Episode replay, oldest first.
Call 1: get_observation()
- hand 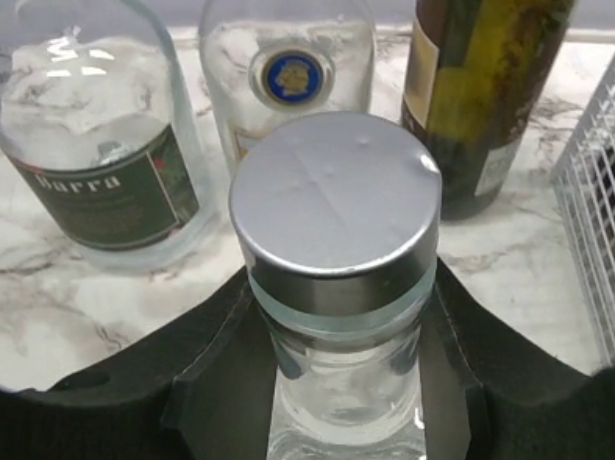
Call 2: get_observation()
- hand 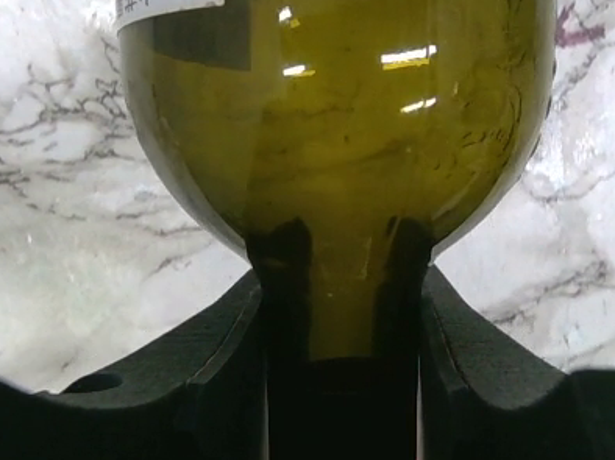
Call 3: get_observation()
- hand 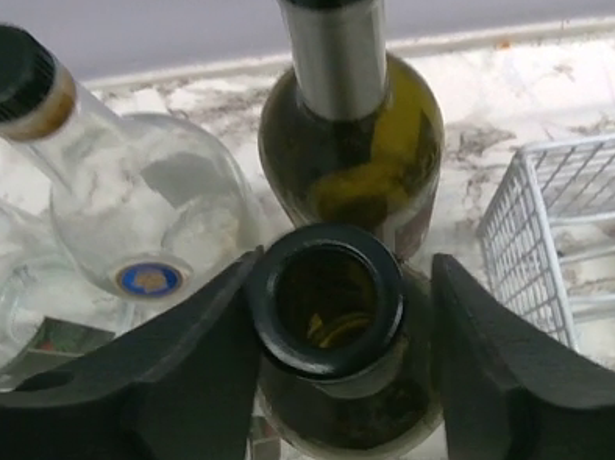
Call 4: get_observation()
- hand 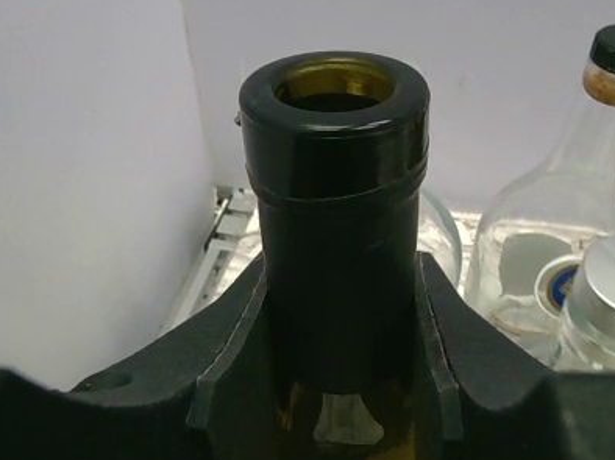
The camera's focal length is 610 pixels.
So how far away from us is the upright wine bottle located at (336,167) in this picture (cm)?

About 8.4cm.

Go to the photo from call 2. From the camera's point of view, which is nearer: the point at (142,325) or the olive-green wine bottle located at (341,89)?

The olive-green wine bottle located at (341,89).

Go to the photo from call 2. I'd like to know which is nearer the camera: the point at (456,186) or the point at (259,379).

The point at (456,186).

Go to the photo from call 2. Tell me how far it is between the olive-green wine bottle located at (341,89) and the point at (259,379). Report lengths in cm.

About 5.8cm.

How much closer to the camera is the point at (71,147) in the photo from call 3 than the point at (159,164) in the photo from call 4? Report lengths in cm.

24.3cm.

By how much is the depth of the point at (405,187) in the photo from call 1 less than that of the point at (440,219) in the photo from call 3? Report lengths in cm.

31.5cm.

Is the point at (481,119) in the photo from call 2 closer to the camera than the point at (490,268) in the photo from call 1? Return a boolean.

True

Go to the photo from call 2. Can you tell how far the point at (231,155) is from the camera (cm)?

About 9.5cm.

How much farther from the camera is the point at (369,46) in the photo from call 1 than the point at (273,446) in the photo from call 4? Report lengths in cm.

17.7cm.

